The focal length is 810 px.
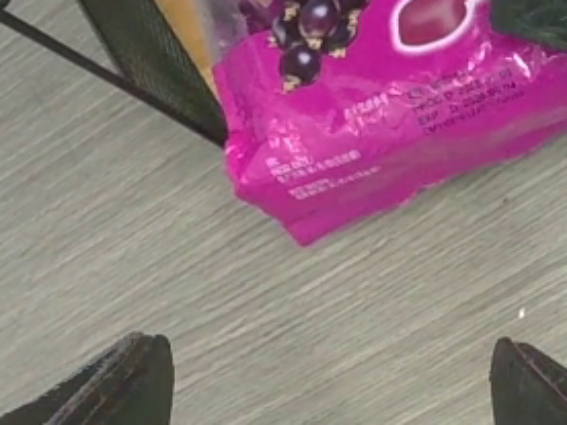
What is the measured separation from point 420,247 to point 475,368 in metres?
0.052

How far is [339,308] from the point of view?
32.6 centimetres

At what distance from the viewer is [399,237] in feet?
1.053

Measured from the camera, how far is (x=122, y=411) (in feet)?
0.380

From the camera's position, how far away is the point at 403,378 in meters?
0.310

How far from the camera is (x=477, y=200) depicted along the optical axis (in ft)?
1.019

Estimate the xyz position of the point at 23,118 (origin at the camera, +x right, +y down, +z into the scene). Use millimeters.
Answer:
(-127, -46, 411)

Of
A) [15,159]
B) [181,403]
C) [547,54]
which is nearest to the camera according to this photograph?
[547,54]

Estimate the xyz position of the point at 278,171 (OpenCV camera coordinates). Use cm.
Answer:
(-0.1, -1.3, 27.0)

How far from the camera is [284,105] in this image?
269 mm

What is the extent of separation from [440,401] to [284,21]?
15.1cm

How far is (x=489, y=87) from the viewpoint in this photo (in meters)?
0.246

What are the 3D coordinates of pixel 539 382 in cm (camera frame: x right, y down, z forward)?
(3.7, 2.4, 11.2)

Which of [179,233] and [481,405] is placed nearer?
[481,405]

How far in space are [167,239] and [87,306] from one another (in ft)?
0.166

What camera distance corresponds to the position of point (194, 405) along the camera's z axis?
13.56 inches

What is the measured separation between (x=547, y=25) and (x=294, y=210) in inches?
4.48

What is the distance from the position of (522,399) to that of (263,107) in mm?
172

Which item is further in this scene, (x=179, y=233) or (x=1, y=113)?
(x=1, y=113)

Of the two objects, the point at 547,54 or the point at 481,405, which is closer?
the point at 547,54

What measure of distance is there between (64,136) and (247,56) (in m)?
0.155

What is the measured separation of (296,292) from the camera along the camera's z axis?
0.335 metres

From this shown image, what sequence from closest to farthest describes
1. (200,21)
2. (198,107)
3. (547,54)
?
(547,54) → (200,21) → (198,107)
